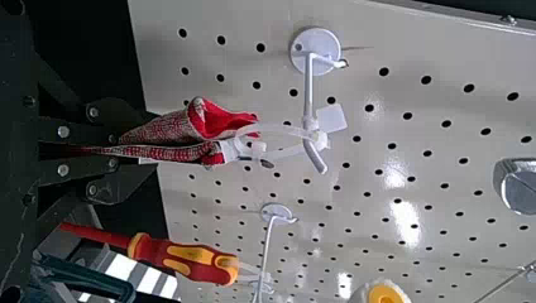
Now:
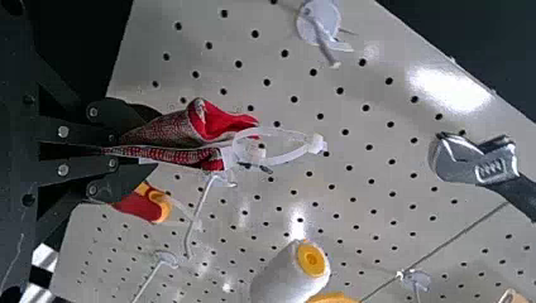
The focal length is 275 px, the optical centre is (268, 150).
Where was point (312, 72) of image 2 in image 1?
[331, 99]
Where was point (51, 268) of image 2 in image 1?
[180, 298]
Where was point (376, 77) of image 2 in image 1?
[408, 81]
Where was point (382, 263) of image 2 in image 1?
[491, 262]
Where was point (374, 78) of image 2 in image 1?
[407, 83]
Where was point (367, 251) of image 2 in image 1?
[467, 253]
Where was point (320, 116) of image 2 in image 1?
[358, 138]
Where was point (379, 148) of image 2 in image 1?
[440, 151]
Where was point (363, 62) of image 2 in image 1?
[385, 71]
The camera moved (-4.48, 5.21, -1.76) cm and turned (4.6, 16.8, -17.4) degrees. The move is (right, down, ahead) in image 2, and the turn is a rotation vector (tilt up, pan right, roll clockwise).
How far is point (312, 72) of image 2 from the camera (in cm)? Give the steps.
Same point in image 1: (331, 99)
Lens distortion: small
Corrected for the turn = (331, 99) rotated by (-4.6, -16.8, 17.4) degrees = (259, 131)
Shift in y = 131 - 72 = 59 px
Pixels from centre = 131 - 150 = -19 px
Depth = (focal length * move down - pixels from centre * move ahead) / shift = (275 * 5.21 - (-19) * (-1.76)) / 59 = (1432.75 - 33.44) / 59 = 1399.31 / 59 = 23.7 cm
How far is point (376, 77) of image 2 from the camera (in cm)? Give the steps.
Same point in image 1: (408, 81)
Lens distortion: small
Corrected for the turn = (408, 81) rotated by (-4.6, -16.8, 17.4) degrees = (327, 138)
Shift in y = 138 - 77 = 61 px
Pixels from centre = 138 - 150 = -12 px
Depth = (focal length * move down - pixels from centre * move ahead) / shift = (275 * 5.21 - (-12) * (-1.76)) / 61 = (1432.75 - 21.12) / 61 = 1411.63 / 61 = 23.1 cm
